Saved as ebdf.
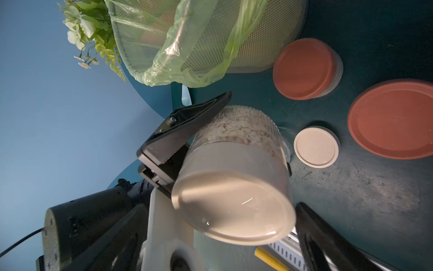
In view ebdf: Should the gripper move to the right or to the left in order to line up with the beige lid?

right

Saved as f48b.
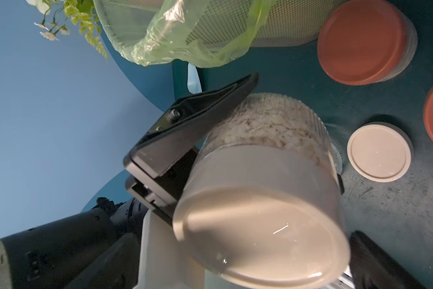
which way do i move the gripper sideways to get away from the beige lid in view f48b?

left

